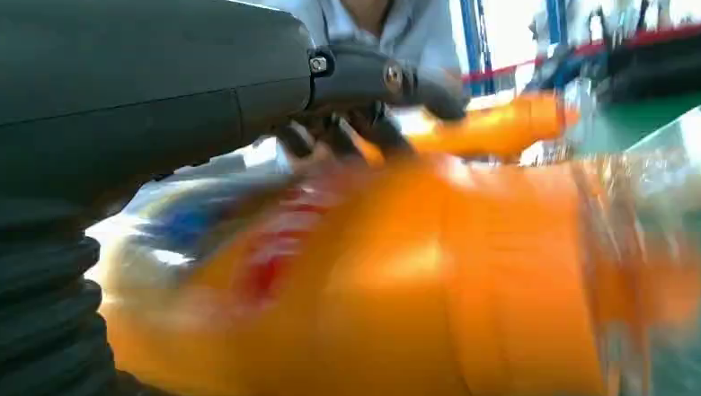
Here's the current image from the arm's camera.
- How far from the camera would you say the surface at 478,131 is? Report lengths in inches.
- Close to 14.9 inches.
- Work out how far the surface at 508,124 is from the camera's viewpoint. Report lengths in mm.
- Estimated at 367 millimetres.
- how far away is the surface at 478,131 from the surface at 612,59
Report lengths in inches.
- Best guess: 18.3 inches.
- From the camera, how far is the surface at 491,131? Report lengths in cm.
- Roughly 37.2 centimetres from the viewpoint.
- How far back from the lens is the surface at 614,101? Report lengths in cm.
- 57.4 centimetres.
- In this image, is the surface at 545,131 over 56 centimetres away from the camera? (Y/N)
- N.
